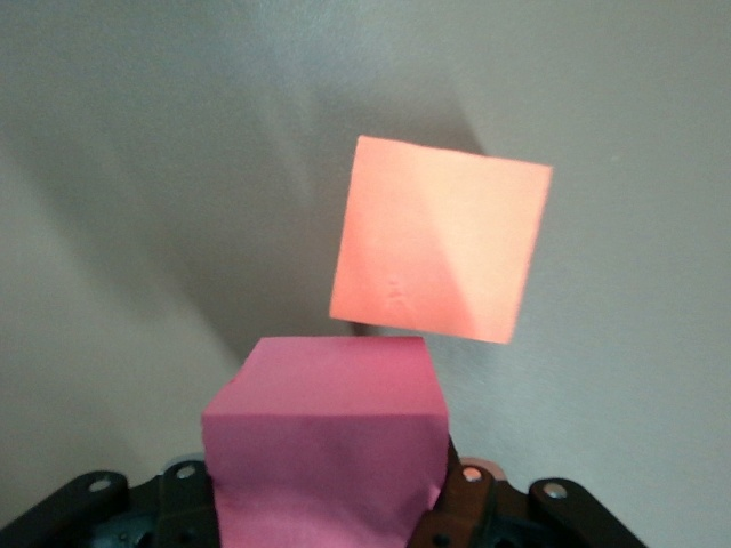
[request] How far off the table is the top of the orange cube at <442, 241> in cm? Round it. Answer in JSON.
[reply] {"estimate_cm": 6}
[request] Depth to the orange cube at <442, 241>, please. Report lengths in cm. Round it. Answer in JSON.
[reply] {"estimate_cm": 14}
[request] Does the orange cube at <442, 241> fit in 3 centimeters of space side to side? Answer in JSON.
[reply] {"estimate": false}
